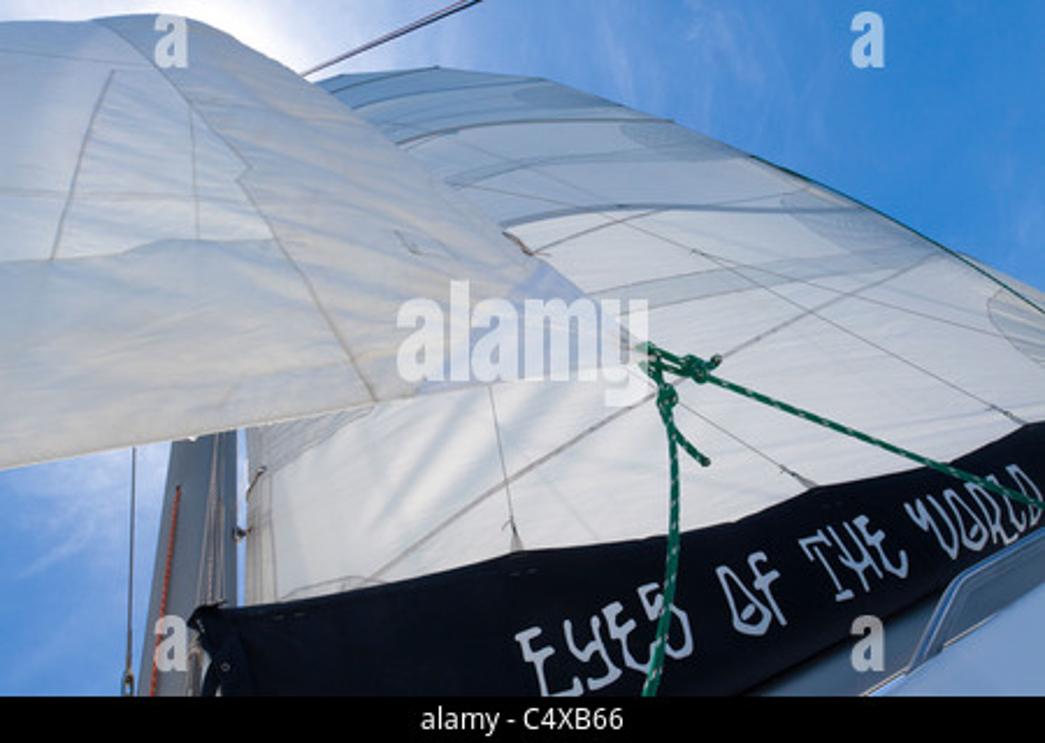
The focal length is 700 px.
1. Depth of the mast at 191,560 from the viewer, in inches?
113.7 in
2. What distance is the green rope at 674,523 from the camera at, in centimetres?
193.8 cm
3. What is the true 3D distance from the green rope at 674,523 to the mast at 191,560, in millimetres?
2058 mm
